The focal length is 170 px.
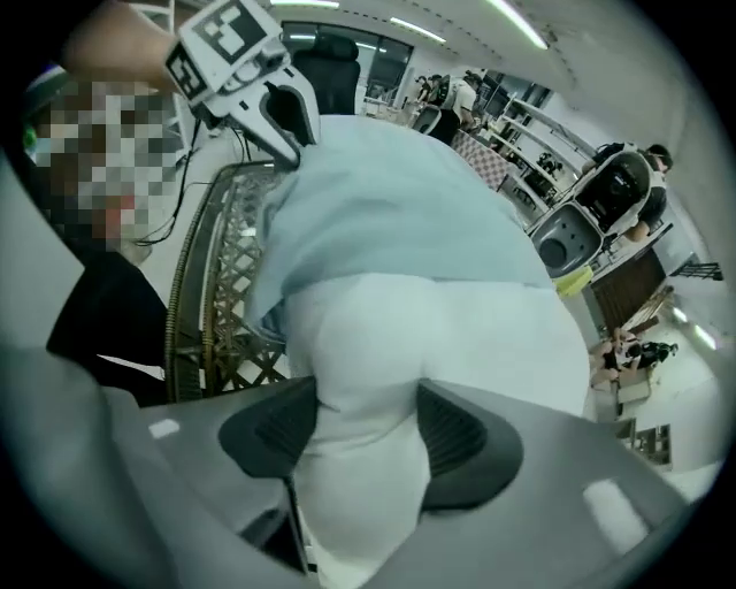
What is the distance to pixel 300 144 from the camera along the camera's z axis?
0.544ft

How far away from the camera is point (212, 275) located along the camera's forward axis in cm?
20.2

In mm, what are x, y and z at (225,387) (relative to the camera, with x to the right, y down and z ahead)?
(-160, 104, 151)

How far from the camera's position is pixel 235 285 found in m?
0.21

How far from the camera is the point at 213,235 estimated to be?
228 mm

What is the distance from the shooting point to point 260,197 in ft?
0.95

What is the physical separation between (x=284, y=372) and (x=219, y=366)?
81 mm

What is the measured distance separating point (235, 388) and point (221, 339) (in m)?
0.06

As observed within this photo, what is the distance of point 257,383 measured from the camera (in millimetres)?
164

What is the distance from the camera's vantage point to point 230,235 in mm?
238

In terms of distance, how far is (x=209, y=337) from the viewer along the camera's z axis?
168 mm

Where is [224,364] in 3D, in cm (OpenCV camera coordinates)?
(-16.6, 8.1, 16.1)

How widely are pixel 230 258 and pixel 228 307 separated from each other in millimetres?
83

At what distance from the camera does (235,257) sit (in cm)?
22.5

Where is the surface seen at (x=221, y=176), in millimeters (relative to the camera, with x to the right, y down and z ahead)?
(-340, -277, 285)

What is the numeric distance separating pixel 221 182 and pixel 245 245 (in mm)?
222
